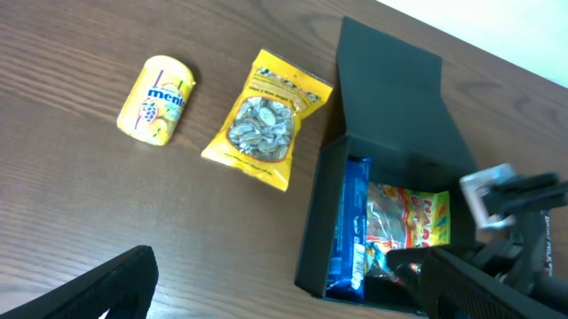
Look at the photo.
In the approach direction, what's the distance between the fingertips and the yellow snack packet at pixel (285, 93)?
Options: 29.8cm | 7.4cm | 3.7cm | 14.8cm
29.8cm

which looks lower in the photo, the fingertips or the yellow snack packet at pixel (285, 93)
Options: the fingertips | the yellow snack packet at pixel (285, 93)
the fingertips

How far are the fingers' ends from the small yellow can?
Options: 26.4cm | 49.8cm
26.4cm

